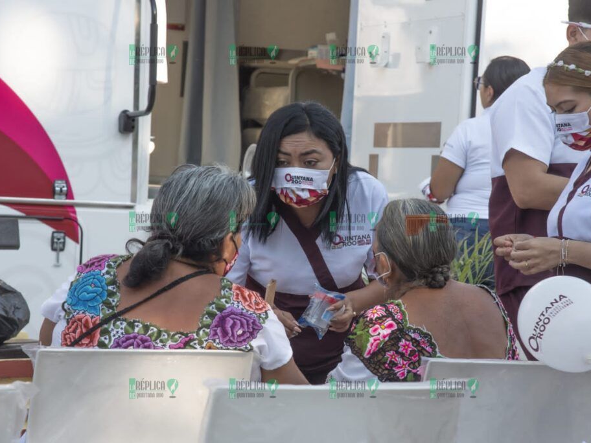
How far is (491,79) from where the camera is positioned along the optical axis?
819 centimetres

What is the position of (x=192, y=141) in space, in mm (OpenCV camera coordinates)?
(-813, -629, 13520)

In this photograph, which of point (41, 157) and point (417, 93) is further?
point (417, 93)

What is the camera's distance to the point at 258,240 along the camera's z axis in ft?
19.2

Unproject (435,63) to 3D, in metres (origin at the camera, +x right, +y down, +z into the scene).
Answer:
(0.77, -0.87, 9.43)

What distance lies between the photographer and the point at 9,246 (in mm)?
7578

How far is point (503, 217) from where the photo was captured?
5.58m

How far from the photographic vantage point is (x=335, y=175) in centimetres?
594

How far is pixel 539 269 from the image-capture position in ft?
14.9

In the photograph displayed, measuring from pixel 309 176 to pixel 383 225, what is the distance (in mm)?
855

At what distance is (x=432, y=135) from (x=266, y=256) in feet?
12.5

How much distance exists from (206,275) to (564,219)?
981mm

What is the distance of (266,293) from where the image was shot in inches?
211

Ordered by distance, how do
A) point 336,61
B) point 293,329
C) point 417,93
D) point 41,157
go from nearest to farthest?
point 293,329
point 41,157
point 417,93
point 336,61

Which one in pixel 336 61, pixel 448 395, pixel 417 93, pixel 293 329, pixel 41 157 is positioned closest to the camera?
pixel 448 395

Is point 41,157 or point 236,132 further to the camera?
point 236,132

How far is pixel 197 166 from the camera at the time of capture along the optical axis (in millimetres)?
4877

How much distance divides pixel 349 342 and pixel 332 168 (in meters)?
1.29

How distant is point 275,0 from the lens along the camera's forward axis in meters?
14.0

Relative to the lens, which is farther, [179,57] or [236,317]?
[179,57]

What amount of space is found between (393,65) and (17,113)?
304 cm

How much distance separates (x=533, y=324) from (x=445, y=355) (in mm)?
773

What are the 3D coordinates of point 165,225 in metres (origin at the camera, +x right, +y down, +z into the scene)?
(-0.35, 0.01, 4.64)
